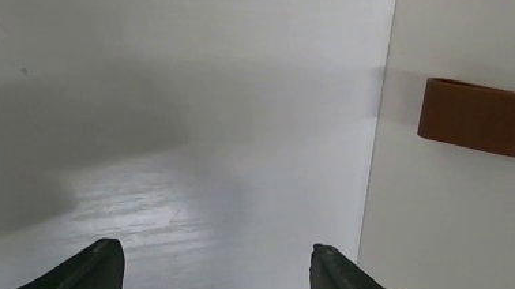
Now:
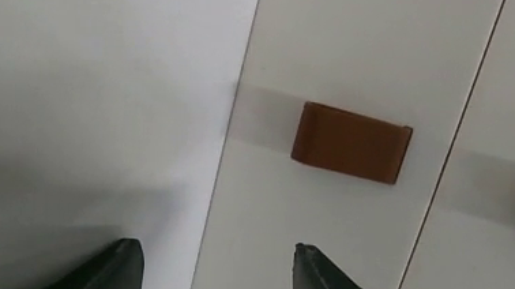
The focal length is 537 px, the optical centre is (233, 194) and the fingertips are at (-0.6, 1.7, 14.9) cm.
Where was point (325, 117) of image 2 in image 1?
[444, 91]
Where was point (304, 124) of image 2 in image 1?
[427, 100]
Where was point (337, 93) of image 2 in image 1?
[463, 67]
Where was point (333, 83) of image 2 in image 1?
[460, 58]
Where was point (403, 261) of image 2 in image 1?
out of view
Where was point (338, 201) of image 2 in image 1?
[472, 177]
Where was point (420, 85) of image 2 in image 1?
out of view
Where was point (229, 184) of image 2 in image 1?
[382, 166]
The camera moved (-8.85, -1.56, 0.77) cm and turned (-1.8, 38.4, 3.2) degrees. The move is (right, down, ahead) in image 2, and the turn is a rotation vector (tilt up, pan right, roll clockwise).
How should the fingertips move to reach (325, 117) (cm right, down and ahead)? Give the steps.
Same point in image 1: (444, 91)
Lens distortion: small
Corrected for the turn = (444, 91) rotated by (1.8, -38.4, -3.2) degrees = (63, 74)
Disparity in x = 63 - 325 = -262 px
Pixels from centre = 63 - 233 = -170 px
Depth = (focal length · move right - pixels from centre · move ahead) / disparity = (537 · (-8.85) - (-170) · 0.77) / (-262) = (-4752.45 - (-130.9)) / (-262) = -4621.55 / (-262) = 17.6 cm
Right of the camera = (x - centre x) · depth / focal length = (325 - 233) · 17.6 / 537 = 3.0 cm
Down from the camera = (y - centre y) · depth / focal length = (117 - 194) · 17.6 / 537 = -2.5 cm
Offset = (right, down, depth) - fingertips = (3.0, -2.5, 17.6) - (-0.6, 1.7, 14.9) = (3.6, -4.2, 2.7) cm
Between the fingers? no
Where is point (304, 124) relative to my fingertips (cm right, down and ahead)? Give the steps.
Same point in image 1: (427, 100)
Lens distortion: small
Corrected for the turn = (427, 100) rotated by (1.8, -38.4, -3.2) degrees = (47, 82)
Disparity in x = 47 - 304 = -257 px
Pixels from centre = 47 - 233 = -186 px
Depth = (focal length · move right - pixels from centre · move ahead) / disparity = (537 · (-8.85) - (-186) · 0.77) / (-257) = (-4752.45 - (-143.22)) / (-257) = -4609.23 / (-257) = 17.9 cm
Right of the camera = (x - centre x) · depth / focal length = (304 - 233) · 17.9 / 537 = 2.4 cm
Down from the camera = (y - centre y) · depth / focal length = (124 - 194) · 17.9 / 537 = -2.3 cm
Offset = (right, down, depth) - fingertips = (2.4, -2.3, 17.9) - (-0.6, 1.7, 14.9) = (3.0, -4.0, 3.0) cm
Between the fingers? no
